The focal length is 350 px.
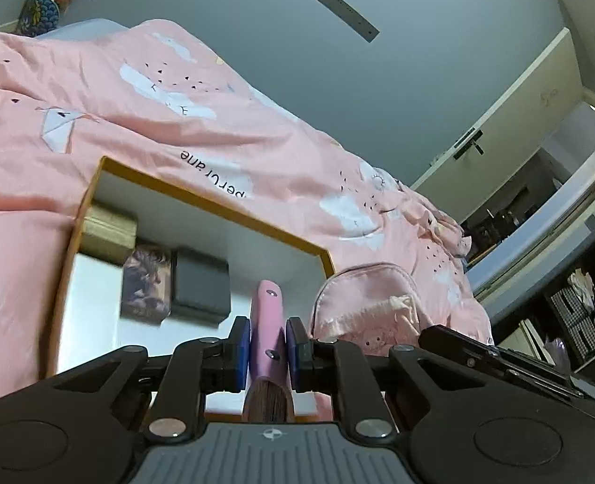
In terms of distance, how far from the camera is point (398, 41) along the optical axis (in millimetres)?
1793

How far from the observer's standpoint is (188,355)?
3.64 inches

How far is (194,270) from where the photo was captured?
39.1 centimetres

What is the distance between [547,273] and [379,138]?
4.687ft

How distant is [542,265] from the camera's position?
1876mm

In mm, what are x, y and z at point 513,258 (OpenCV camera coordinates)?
(2165, 158, 3036)

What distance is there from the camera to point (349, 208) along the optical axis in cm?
83.6

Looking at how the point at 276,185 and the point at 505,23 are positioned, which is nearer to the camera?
the point at 276,185

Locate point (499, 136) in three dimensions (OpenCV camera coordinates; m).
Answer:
(1.346, -0.686, 1.978)

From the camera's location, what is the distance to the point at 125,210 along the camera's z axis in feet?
1.096

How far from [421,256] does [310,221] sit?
595 mm

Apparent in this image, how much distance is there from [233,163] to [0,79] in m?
0.429

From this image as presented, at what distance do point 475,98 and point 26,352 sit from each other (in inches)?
100.47

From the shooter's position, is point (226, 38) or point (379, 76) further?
point (379, 76)

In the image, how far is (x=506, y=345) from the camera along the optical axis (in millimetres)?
2042

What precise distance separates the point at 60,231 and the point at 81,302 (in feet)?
0.248

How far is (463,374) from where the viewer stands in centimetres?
7.9

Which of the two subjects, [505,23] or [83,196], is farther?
[505,23]

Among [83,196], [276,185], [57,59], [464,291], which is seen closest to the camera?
[83,196]

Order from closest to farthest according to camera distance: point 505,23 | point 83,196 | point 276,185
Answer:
point 83,196 → point 276,185 → point 505,23

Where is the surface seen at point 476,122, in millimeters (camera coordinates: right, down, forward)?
(1131, -739, 1905)

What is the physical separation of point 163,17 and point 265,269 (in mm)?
1807

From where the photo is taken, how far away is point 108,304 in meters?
0.298
